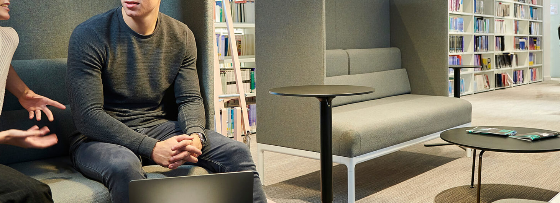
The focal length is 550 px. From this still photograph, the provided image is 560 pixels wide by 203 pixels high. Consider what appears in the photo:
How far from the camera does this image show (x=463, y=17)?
28.8 ft

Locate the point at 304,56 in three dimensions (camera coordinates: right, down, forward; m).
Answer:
(0.15, -0.26, 3.19)

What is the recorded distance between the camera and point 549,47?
11042 mm

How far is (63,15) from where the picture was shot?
7.91 ft

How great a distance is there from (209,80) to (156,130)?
15.3 inches

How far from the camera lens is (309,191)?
126 inches

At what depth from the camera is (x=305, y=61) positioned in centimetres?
320

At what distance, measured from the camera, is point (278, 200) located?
3038mm

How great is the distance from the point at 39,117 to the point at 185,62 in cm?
60

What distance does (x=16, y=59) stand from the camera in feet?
7.43

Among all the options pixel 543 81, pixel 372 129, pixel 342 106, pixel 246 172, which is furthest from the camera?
pixel 543 81

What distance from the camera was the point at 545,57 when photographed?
36.3ft

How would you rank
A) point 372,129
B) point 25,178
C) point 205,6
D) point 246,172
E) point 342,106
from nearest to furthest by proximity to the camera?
point 246,172, point 25,178, point 205,6, point 372,129, point 342,106

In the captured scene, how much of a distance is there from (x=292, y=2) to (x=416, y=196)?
133 cm

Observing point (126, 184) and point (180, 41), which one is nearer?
point (126, 184)

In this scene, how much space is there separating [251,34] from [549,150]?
318 cm

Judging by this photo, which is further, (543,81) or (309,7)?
(543,81)

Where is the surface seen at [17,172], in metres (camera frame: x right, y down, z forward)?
(-0.77, 0.21, 1.71)

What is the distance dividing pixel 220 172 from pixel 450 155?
2521mm

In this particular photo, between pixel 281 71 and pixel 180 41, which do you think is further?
pixel 281 71

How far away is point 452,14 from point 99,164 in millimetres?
7478

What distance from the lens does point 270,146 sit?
3.41m

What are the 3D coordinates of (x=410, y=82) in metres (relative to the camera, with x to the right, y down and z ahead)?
(1.09, -0.16, 4.52)
